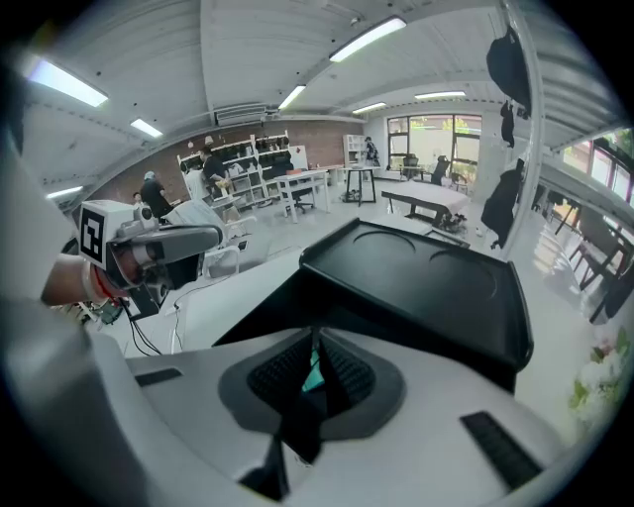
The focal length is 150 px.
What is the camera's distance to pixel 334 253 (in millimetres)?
188

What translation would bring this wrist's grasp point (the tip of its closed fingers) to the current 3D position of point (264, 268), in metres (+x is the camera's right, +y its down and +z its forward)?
(-0.113, -0.024, 0.197)

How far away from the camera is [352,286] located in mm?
140

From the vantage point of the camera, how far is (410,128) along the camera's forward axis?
11.080ft

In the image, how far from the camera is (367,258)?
170 millimetres

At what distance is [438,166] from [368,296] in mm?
3814

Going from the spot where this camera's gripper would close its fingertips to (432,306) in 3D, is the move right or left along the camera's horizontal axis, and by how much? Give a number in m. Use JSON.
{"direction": "right", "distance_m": 0.103}

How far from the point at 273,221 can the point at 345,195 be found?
5.800 ft

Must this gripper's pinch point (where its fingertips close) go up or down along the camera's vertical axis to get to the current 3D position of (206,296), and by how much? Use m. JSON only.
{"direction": "down", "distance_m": 0.030}

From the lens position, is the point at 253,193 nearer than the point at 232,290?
No

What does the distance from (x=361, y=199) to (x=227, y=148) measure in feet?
11.840

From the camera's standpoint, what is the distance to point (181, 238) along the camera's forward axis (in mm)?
125

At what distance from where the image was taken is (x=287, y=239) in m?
2.178

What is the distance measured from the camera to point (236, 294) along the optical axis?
250mm

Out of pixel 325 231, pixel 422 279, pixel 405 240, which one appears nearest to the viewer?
pixel 422 279

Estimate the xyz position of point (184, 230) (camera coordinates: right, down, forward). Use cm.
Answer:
(-14.9, -2.7, 12.9)

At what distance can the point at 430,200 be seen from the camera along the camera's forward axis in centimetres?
90.3

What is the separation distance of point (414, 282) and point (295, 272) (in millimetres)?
129

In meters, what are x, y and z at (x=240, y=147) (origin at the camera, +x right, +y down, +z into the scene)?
(-2.093, -2.821, 3.104)

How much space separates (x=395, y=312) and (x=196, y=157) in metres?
4.746

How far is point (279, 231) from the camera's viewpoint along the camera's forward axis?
2.445 metres

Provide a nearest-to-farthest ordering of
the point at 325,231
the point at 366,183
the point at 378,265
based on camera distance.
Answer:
the point at 378,265, the point at 325,231, the point at 366,183

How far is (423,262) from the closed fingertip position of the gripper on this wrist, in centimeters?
14.0

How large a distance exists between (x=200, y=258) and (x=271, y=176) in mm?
4432

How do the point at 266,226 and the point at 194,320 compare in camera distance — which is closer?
the point at 194,320

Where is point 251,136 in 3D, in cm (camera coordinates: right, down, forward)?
(-183.2, -314.3, 310.3)

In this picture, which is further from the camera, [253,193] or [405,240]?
[253,193]
